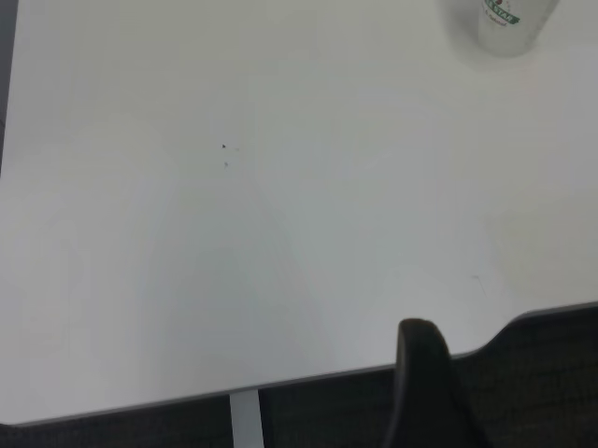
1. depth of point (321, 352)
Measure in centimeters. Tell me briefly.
47.7 cm, roughly.
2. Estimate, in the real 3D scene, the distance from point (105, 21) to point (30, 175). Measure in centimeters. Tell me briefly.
Just about 20.2 cm.
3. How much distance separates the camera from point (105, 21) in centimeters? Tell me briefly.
Somewhere near 64.6 cm.
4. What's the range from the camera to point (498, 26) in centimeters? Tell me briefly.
I'd estimate 56.0 cm.
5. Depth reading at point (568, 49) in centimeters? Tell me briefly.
59.1 cm or so.
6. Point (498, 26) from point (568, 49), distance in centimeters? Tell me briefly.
My estimate is 8.9 cm.
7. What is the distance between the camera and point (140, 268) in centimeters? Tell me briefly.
51.9 cm or so.
